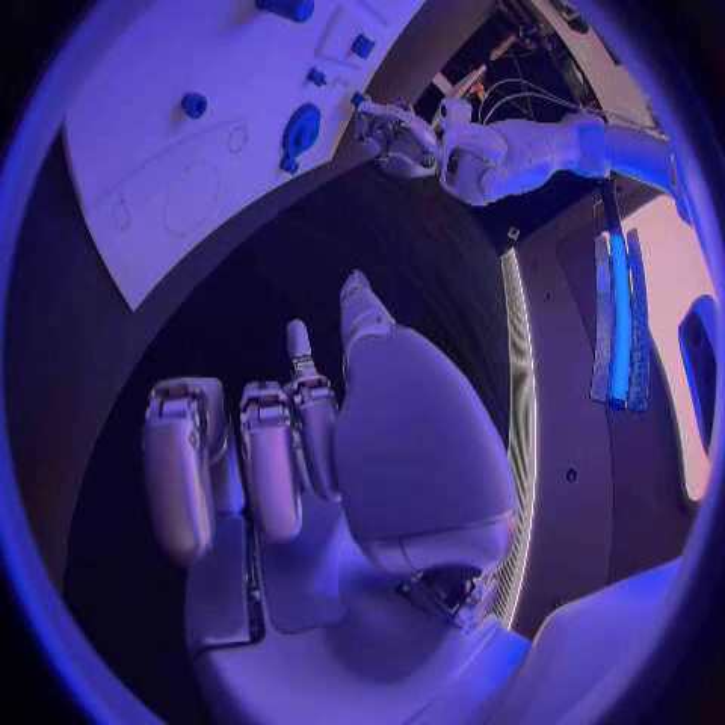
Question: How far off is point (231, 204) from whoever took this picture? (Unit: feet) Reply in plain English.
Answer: I'd estimate 0.6 feet.

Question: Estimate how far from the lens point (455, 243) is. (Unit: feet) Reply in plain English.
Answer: Roughly 4.4 feet from the viewpoint.

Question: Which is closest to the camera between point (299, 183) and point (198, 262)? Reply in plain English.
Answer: Point (198, 262) is the nearer one.

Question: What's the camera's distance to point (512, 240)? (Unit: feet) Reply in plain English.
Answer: That's 6.5 feet.

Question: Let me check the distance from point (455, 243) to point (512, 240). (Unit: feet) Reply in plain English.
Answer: That's roughly 4.9 feet.

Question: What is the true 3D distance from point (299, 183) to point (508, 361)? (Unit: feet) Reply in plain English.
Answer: About 6.0 feet apart.

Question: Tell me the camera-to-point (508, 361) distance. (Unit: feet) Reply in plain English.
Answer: 4.8 feet, roughly.

